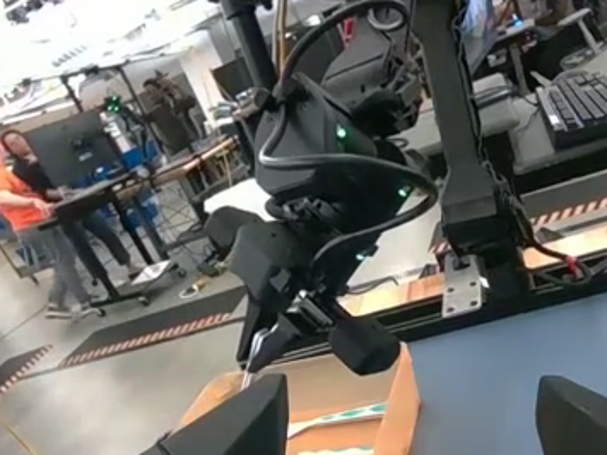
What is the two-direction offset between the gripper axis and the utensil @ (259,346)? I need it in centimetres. Move the gripper 9.7 centimetres left and 13.4 centimetres down.
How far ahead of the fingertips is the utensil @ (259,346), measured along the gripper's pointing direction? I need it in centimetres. 31.7 centimetres from the fingertips.
